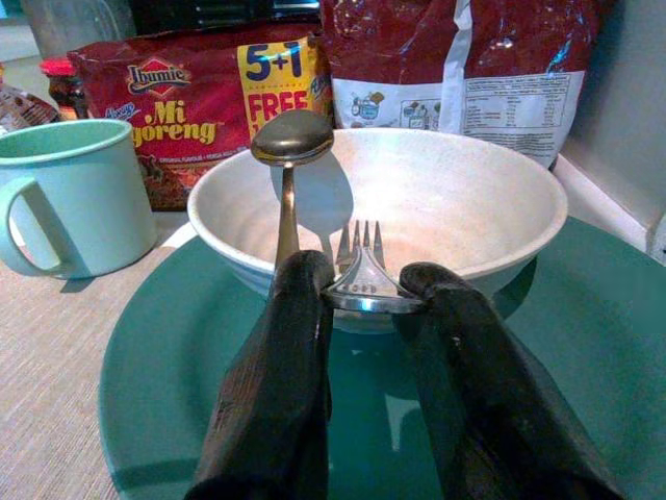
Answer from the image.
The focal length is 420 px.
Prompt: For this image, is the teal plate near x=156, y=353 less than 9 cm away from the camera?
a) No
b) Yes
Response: a

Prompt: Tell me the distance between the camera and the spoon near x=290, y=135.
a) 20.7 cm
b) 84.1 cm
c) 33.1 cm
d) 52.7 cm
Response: a

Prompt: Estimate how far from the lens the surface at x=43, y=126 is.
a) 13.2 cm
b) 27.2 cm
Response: b

